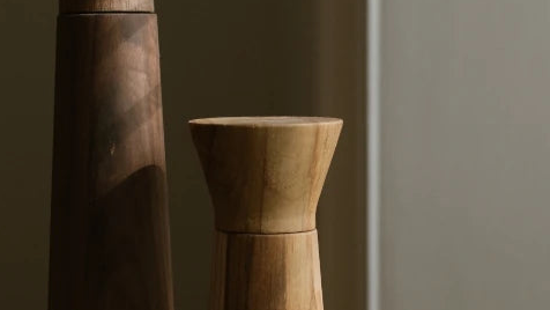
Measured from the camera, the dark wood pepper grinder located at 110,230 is 38.3 inches away.
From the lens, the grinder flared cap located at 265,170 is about 35.7 inches away.
